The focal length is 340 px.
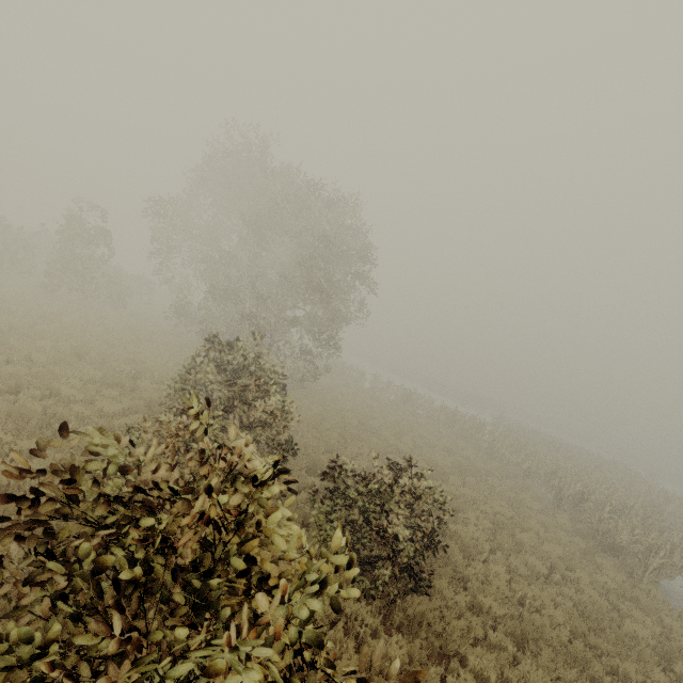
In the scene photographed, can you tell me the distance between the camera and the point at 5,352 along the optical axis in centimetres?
1099

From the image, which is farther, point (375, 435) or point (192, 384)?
point (375, 435)

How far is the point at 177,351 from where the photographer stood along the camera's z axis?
18375 millimetres

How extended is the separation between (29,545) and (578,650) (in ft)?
30.6

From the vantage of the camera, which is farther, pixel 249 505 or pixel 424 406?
pixel 424 406

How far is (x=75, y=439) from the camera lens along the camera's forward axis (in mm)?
3033

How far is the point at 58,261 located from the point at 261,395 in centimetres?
2103

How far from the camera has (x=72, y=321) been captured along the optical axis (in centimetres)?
1627

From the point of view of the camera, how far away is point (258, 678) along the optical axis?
165cm

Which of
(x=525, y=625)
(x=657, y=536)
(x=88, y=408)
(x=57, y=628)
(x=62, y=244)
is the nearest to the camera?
(x=57, y=628)

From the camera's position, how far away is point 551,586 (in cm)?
928

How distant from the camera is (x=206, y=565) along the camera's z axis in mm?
2465

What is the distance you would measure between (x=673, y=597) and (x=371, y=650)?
13881 millimetres

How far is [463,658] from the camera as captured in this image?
602 cm

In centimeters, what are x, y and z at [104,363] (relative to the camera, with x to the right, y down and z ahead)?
(-923, 85, 1327)

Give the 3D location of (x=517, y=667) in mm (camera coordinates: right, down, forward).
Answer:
(3104, 5765, 6039)

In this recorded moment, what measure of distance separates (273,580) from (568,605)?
9861 millimetres

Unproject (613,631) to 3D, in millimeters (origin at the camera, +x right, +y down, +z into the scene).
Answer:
(6431, 6860, 8086)

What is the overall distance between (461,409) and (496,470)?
1157 inches

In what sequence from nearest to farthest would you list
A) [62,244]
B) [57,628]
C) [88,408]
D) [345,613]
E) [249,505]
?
[57,628], [249,505], [345,613], [88,408], [62,244]

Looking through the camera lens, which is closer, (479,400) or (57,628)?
(57,628)

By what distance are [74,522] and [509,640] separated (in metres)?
7.93
